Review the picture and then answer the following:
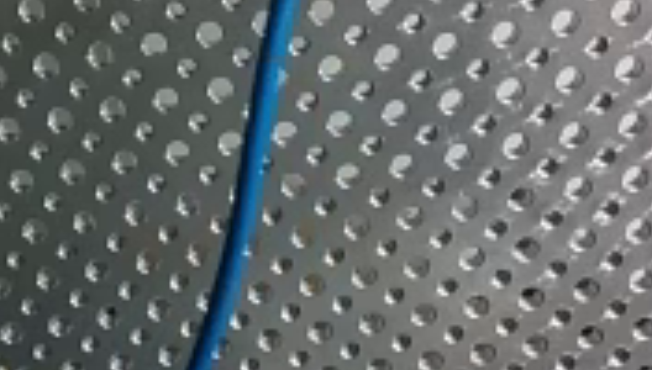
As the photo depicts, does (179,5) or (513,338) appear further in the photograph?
(513,338)

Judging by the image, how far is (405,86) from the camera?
407mm

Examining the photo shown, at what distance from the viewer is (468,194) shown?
42.1cm

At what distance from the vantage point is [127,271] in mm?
422

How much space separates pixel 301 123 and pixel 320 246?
0.048m

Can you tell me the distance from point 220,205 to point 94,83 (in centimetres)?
6.4

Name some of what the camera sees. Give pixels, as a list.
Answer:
- blue cable (246, 153)

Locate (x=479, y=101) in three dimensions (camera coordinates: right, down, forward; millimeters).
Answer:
(54, -29, 410)

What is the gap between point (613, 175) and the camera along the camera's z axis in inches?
16.57

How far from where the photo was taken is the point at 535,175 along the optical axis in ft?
1.377

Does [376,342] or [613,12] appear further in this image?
[376,342]

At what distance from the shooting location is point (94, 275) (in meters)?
0.423

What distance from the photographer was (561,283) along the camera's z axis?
1.419 feet

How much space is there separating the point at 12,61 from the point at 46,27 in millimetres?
17

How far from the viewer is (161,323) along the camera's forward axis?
0.429 metres

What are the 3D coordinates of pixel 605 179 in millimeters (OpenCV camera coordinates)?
(100, -1, 421)

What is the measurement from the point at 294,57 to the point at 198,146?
0.047 metres
